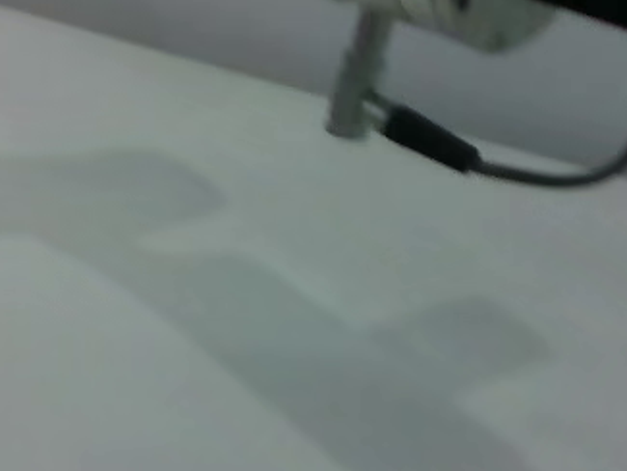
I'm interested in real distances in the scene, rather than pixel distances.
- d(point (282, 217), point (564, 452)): 15.0 centimetres
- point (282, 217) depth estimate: 47.2 centimetres
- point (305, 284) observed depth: 43.2 centimetres
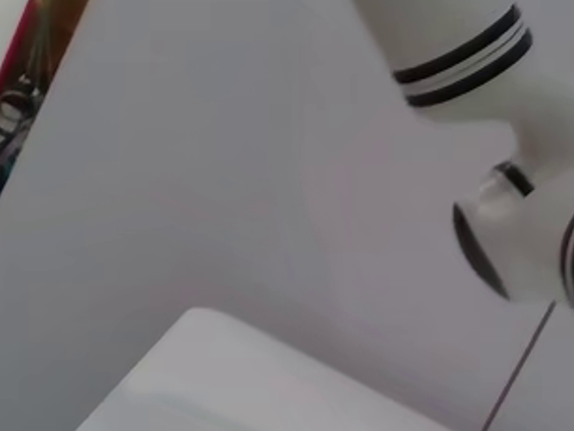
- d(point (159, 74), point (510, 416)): 31.2 centimetres
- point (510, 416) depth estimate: 73.2 centimetres
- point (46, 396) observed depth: 78.2 centimetres
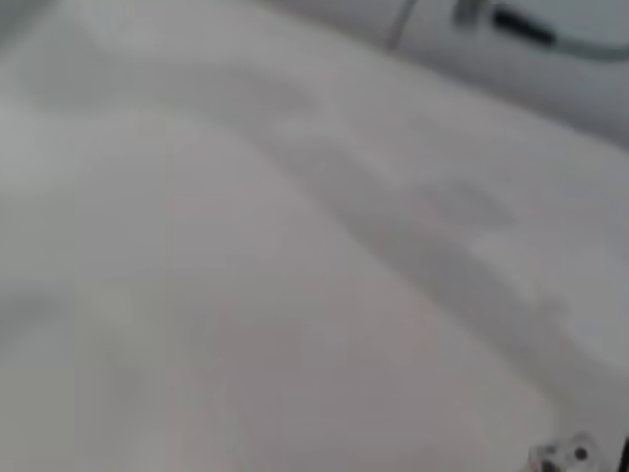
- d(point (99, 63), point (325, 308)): 20.5 centimetres
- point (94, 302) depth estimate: 32.8 centimetres
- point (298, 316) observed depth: 36.7 centimetres
